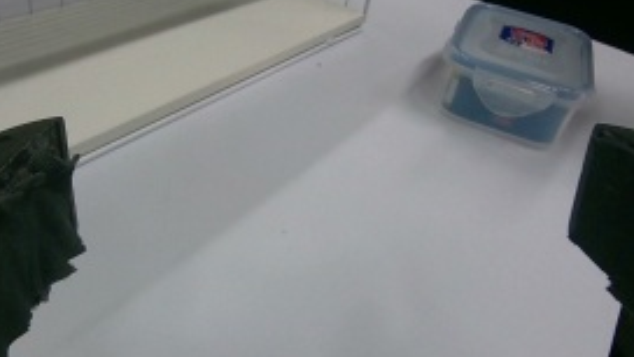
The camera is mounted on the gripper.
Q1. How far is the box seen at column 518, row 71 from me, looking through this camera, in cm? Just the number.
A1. 31.7

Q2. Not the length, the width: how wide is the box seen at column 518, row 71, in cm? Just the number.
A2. 8.9

